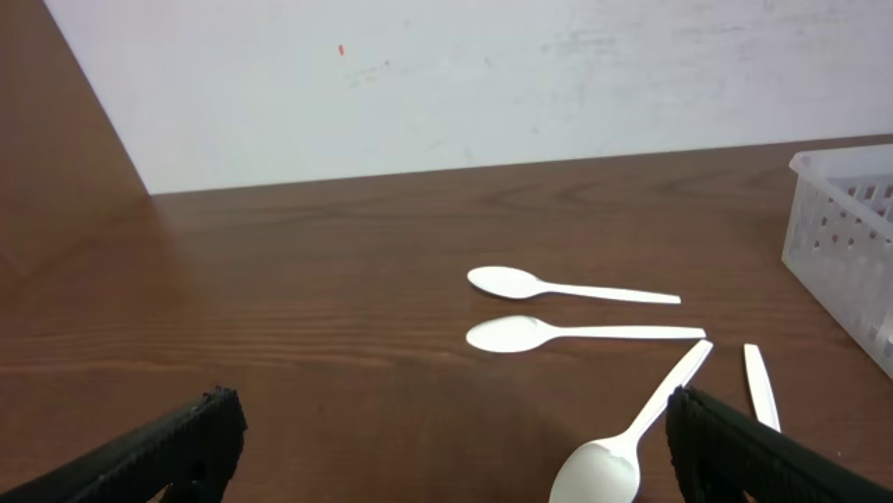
For a straight-on approach to the white spoon @ (x=600, y=477), shift the end effector 81 mm to the right and 141 mm down.
The photo places the white spoon @ (x=600, y=477) at a depth of 241 mm.
Along the gripper's pointing direction, the utensil @ (x=758, y=376) lies ahead of the fingertips by 150 mm.
The Euclidean distance from the gripper fingertips to the white basket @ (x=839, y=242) is 330 mm.
